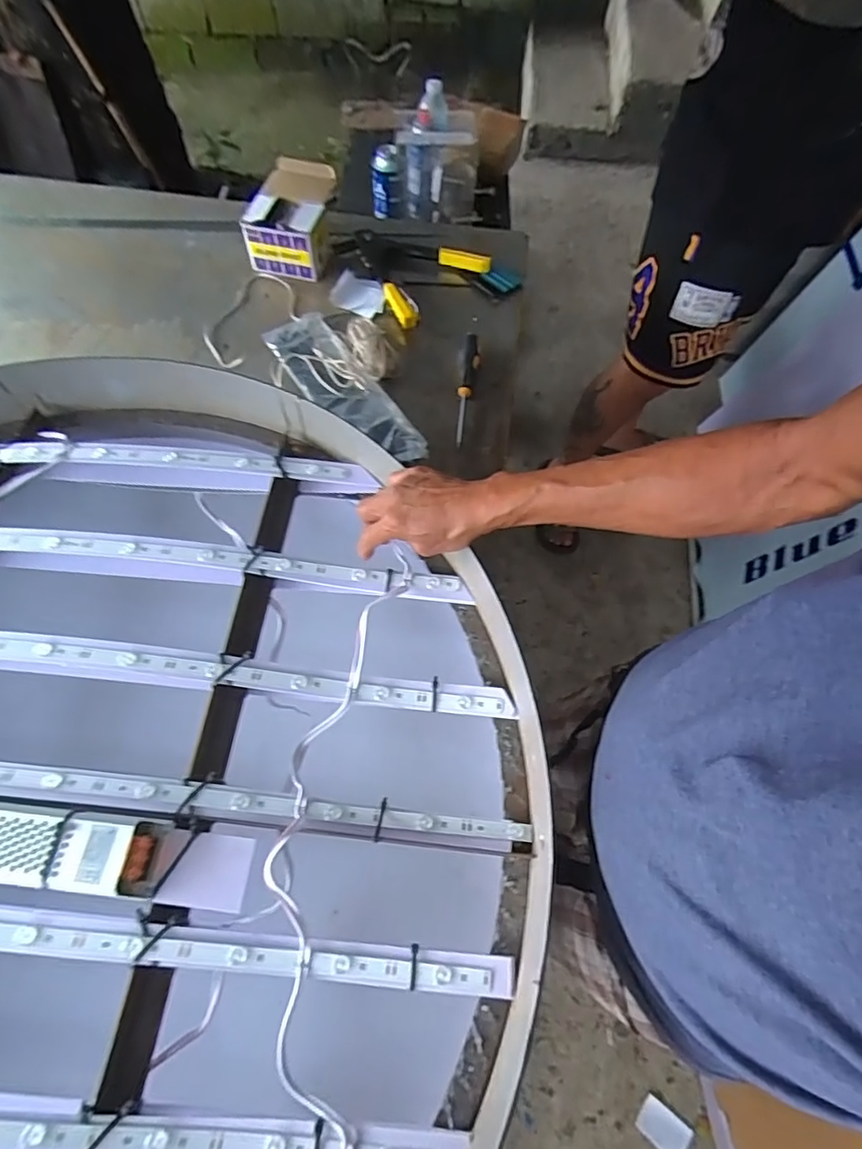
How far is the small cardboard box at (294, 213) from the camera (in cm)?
92.6
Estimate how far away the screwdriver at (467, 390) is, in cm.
80.8
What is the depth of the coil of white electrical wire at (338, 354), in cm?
82.1
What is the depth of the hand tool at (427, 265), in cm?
93.0
